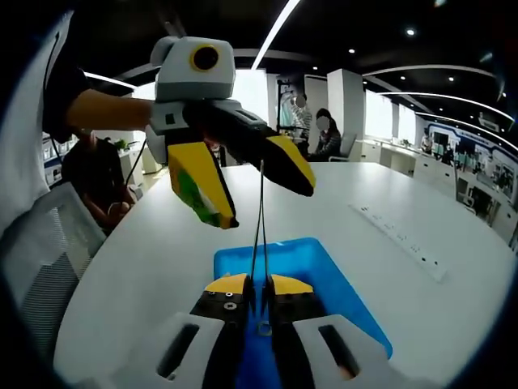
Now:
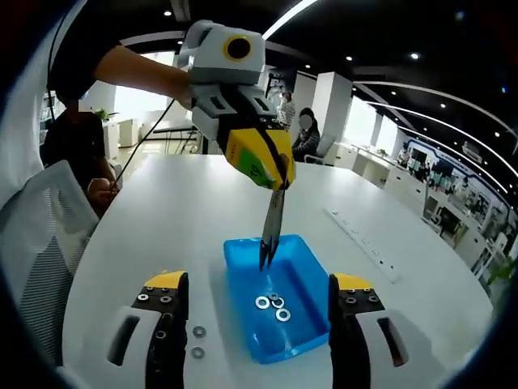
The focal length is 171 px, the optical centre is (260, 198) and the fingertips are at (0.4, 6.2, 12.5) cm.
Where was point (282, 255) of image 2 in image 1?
[297, 261]
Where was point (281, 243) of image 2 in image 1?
[291, 248]
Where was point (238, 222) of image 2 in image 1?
[255, 228]
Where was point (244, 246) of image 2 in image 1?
[242, 255]
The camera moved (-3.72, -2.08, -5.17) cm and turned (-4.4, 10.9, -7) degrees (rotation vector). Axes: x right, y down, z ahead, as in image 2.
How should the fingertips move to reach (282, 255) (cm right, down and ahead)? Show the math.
Same point in image 1: (297, 261)
Lens distortion: small
Corrected for the turn = (297, 261) rotated by (4.4, -10.9, 7) degrees = (257, 247)
Disparity in x = 257 − 282 = -25 px
Pixels from centre = 257 − 260 = -3 px
Depth = (focal length × move right − pixels from centre × move ahead) / disparity = (171 × (-3.72) − (-3) × (-5.17)) / (-25) = (-636.12 − 15.51) / (-25) = -651.63 / (-25) = 26.1 cm
Right of the camera ≈ 3.5 cm
Down from the camera ≈ 9.2 cm
From the fingertips = (right, down, depth) − fingertips = (3.5, 9.2, 26.1) − (0.4, 6.2, 12.5) = (3.1, 3.0, 13.6) cm
Between the fingers? no
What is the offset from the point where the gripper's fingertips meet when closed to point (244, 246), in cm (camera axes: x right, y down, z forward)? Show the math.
Same point in image 1: (242, 255)
Lens distortion: small
Corrected for the turn = (242, 255) rotated by (4.4, -10.9, 7) degrees = (203, 238)
Disparity in x = 203 − 244 = -41 px
Pixels from centre = 203 − 260 = -57 px
Depth = (focal length × move right − pixels from centre × move ahead) / disparity = (171 × (-3.72) − (-57) × (-5.17)) / (-41) = (-636.12 − 294.69) / (-41) = -930.81 / (-41) = 22.7 cm
Right of the camera ≈ -2.2 cm
Down from the camera ≈ 6.6 cm
From the fingertips = (right, down, depth) − fingertips = (-2.2, 6.6, 22.7) − (0.4, 6.2, 12.5) = (-2.6, 0.4, 10.2) cm
Between the fingers? no
